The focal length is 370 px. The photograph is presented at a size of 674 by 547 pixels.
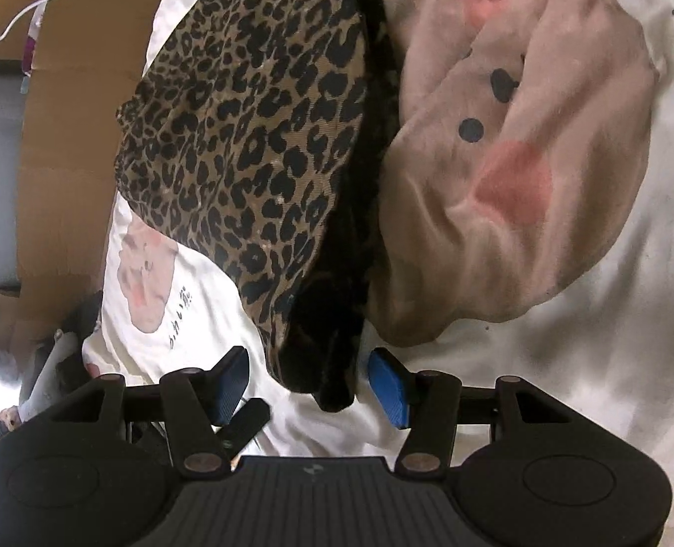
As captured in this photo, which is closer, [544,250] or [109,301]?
[544,250]

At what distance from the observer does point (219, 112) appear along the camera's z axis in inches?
10.92

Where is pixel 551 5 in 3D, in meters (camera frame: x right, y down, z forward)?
(0.094, -0.113, 0.106)

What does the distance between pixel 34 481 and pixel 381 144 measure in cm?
18.2

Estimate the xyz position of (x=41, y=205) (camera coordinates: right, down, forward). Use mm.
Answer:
(-601, -139, 566)

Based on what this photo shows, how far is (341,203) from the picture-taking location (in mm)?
165

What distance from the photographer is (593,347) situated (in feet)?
0.36

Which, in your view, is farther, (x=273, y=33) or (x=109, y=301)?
(x=109, y=301)

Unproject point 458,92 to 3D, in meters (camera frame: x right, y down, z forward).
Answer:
(0.055, -0.080, 0.145)

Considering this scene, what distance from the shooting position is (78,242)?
2.264 feet

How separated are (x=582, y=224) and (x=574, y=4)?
0.315 feet

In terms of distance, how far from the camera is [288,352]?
0.511 ft

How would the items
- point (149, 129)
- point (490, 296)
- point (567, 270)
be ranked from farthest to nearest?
point (149, 129) → point (490, 296) → point (567, 270)

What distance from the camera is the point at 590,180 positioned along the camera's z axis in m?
0.11

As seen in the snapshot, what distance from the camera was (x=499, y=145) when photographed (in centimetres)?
13.0

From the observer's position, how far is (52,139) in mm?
492

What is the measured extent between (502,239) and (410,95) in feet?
0.28

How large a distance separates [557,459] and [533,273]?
87 millimetres

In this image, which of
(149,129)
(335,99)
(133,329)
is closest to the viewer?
(335,99)

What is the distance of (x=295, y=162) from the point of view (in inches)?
8.05

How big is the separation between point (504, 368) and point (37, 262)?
91.6 cm

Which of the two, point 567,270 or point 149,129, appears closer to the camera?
point 567,270
